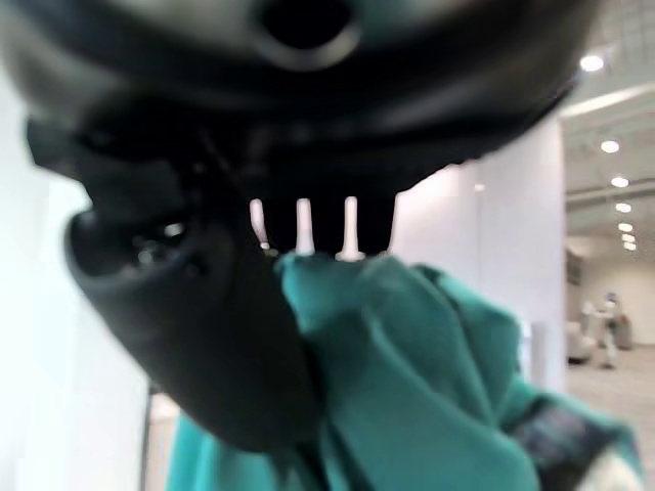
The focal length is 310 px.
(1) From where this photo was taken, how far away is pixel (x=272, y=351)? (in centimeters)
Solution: 7.6
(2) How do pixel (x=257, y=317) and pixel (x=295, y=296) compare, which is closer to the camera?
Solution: pixel (x=257, y=317)
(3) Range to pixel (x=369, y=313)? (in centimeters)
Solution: 9.6
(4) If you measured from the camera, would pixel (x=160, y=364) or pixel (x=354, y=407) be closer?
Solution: pixel (x=160, y=364)
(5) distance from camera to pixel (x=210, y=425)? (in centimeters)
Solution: 7.9
